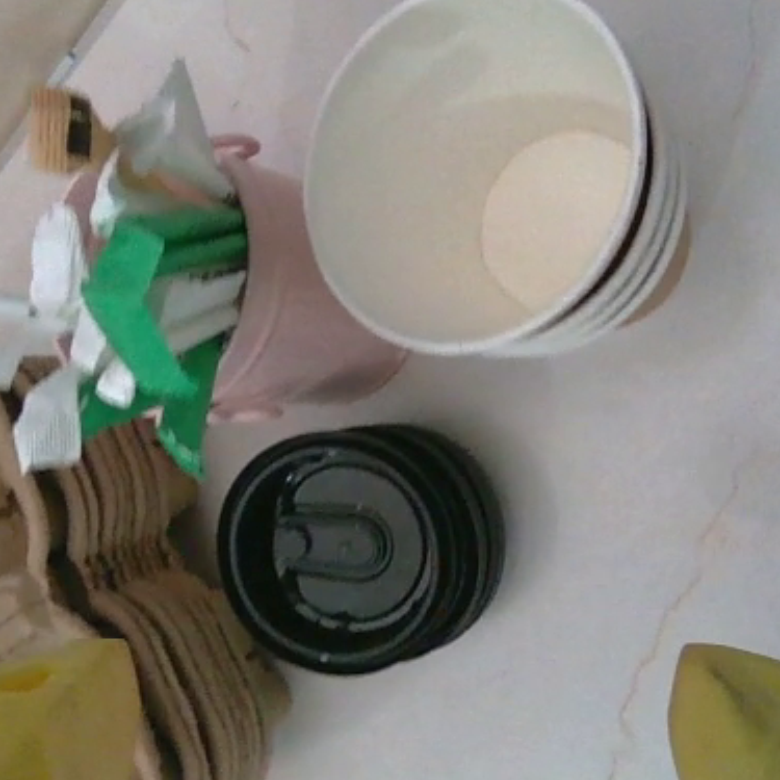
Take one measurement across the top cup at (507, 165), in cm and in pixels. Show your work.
True size ~ 8.6 cm
Opposite edges: (308, 165), (650, 165)
Size in pixels = 650 - 308 = 342 px
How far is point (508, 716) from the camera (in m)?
0.328
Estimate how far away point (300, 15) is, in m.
0.374
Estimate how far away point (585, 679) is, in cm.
31.2
